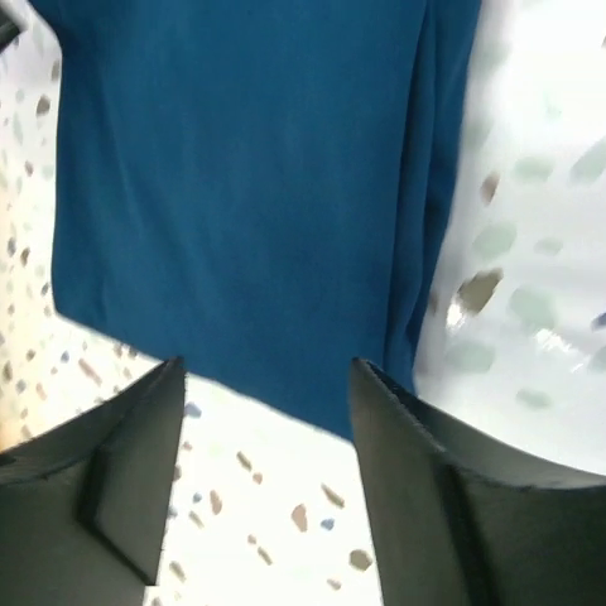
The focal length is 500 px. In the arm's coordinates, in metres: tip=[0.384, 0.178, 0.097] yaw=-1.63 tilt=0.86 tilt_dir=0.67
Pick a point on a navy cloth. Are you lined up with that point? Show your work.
Navy cloth: at (255, 176)
Spot straight below the gripper: (364, 322)
Error right in the image: about -0.050 m
Error up in the image: about 0.056 m
Image right, in the arm's axes = (cos(yaw), sin(yaw)) = (cos(-1.63), sin(-1.63)) = (-0.059, -0.998)
Image up, in the arm's axes = (-sin(yaw), cos(yaw)) = (0.998, -0.059)
Move = error right * image right + error up * image up = -0.050 * (-0.059, -0.998) + 0.056 * (0.998, -0.059) = (0.059, 0.047) m
Goal = tip + move = (0.384, 0.178) + (0.059, 0.047) = (0.443, 0.225) m
Distance to move = sqrt(0.059^2 + 0.047^2) = 0.075 m
Lined up (within 0.02 m)? 0.075 >= 0.02, so no
